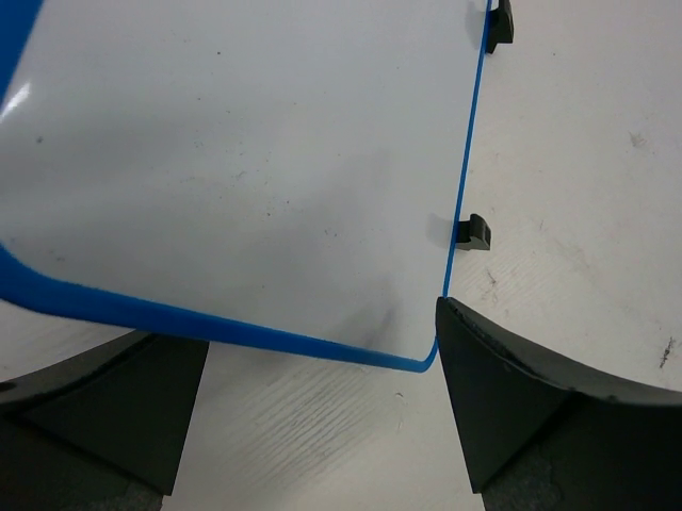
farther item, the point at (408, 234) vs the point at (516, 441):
the point at (408, 234)
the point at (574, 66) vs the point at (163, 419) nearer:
the point at (163, 419)
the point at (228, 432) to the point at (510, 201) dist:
227mm
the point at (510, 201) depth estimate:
285mm
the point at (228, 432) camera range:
206mm
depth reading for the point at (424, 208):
214mm
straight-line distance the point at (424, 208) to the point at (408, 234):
24mm
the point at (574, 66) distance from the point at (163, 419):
371mm
